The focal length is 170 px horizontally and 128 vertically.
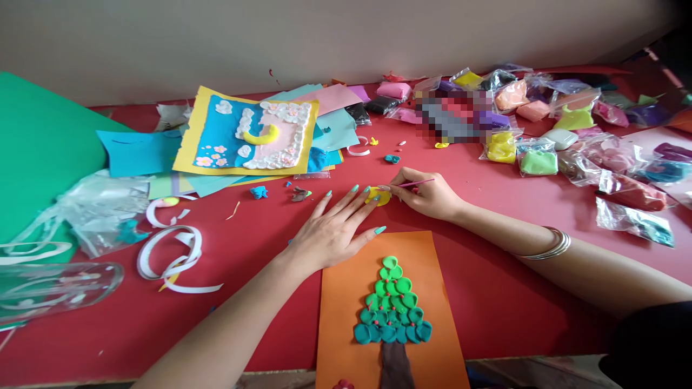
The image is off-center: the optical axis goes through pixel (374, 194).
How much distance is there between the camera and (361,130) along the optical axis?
1.130 feet

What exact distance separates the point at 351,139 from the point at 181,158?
28.7 cm

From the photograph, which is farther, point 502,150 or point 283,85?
point 283,85

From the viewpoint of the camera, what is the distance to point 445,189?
8.02 inches

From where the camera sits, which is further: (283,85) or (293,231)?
(283,85)

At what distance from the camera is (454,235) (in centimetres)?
23.4

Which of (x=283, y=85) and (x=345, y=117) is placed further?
(x=283, y=85)

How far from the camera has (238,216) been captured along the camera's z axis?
0.885 ft

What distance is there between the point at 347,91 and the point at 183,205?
0.424 m

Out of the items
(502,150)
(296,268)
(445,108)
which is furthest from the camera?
(445,108)

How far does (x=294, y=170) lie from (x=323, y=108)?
191mm

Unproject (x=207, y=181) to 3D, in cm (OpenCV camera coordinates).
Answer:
(-29.5, -3.1, 30.3)

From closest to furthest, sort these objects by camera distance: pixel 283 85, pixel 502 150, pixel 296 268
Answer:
pixel 296 268 → pixel 502 150 → pixel 283 85

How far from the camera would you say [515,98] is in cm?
32.7

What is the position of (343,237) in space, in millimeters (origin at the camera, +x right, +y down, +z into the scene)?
(-38, 72, 214)

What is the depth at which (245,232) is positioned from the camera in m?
0.254

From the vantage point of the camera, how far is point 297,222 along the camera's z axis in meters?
0.253

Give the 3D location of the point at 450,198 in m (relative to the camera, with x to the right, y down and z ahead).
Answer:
(0.090, 0.006, 0.203)

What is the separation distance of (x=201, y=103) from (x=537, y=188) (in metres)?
0.588

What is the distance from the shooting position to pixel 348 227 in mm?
222

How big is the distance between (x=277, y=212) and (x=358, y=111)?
29.6 cm

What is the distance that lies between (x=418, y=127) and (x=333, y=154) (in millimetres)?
183

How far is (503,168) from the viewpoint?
0.285 metres
